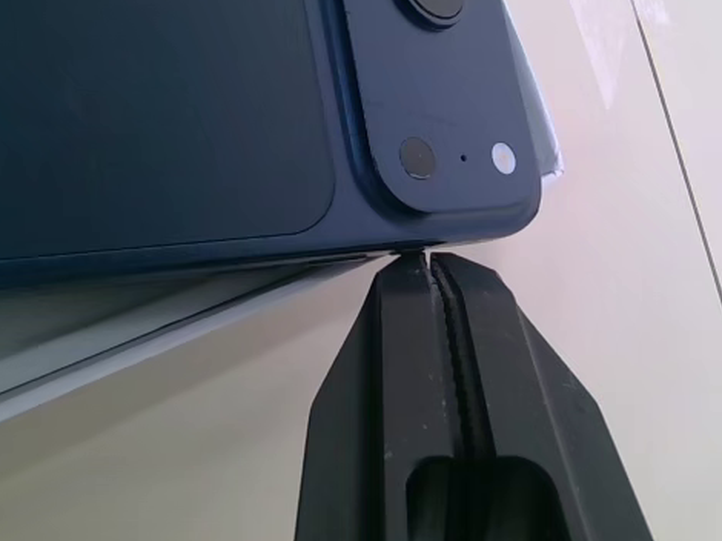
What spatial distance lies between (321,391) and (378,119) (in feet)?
0.144

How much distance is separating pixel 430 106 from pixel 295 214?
3.3 cm

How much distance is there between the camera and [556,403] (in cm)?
6.7

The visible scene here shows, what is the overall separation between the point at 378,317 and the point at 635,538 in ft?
0.117

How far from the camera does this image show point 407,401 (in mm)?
63

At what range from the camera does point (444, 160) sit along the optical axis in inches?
3.91

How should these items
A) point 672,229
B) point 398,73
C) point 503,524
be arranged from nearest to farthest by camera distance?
1. point 503,524
2. point 398,73
3. point 672,229

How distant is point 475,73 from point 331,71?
0.031 metres

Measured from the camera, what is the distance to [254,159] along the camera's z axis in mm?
82

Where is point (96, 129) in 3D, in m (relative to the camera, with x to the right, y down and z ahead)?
(-0.032, -0.017, 0.073)

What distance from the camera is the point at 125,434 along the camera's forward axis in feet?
0.363

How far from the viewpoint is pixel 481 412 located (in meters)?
0.063

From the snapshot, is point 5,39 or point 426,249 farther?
point 426,249

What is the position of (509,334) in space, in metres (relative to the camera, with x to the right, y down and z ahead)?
(0.018, 0.008, 0.074)

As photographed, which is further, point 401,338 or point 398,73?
point 398,73

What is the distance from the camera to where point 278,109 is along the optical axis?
0.281 ft

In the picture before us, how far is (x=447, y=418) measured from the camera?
6.3 cm

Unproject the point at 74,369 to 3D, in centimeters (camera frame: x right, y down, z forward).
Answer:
(-4.1, 1.4, 8.8)

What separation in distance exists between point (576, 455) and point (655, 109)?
0.212m

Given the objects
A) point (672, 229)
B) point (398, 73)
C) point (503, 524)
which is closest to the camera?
point (503, 524)

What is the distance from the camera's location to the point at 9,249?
0.068m

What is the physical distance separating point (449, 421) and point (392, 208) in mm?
40

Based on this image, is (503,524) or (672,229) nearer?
(503,524)
